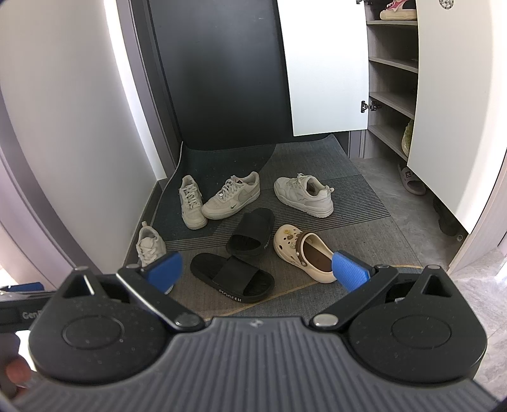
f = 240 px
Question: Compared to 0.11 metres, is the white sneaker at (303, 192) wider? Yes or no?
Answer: Yes

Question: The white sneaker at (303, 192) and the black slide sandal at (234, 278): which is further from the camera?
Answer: The white sneaker

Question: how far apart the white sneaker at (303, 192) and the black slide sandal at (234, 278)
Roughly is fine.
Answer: 40 centimetres

